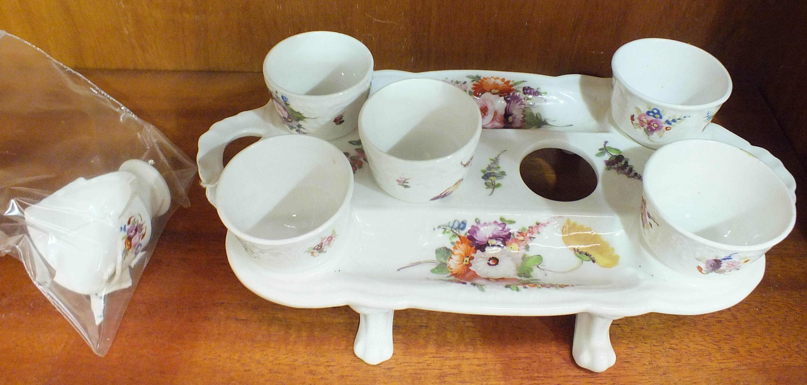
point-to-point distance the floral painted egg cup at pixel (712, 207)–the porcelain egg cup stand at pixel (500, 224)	80 millimeters
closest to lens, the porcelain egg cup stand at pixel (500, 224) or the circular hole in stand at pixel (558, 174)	the porcelain egg cup stand
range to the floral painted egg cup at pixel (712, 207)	253 millimeters
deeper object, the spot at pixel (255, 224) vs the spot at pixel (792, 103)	the spot at pixel (792, 103)
